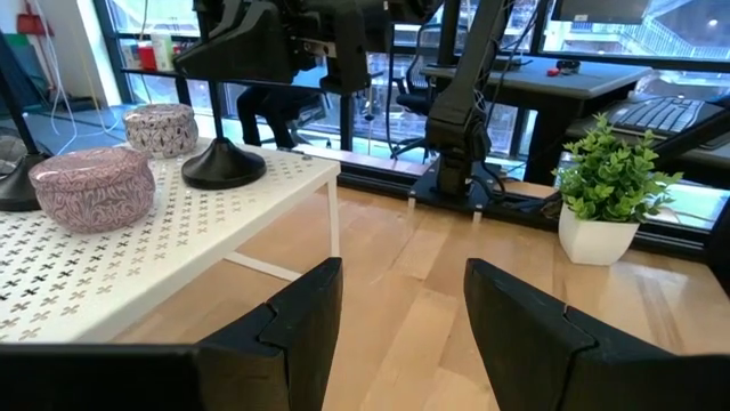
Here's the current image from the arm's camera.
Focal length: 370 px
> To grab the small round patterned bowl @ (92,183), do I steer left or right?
left
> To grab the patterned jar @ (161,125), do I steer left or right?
left
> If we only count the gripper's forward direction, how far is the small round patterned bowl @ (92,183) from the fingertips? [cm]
11.2 centimeters
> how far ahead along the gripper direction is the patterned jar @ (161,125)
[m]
0.243 meters
